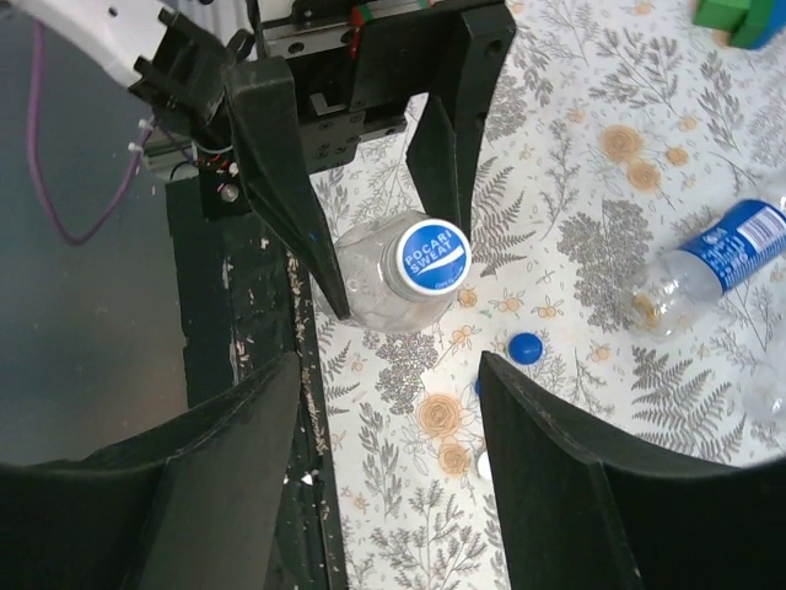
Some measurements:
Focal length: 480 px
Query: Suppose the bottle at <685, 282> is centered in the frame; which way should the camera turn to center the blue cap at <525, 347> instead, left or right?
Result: left
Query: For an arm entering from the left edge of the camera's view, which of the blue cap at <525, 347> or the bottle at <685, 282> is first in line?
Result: the blue cap
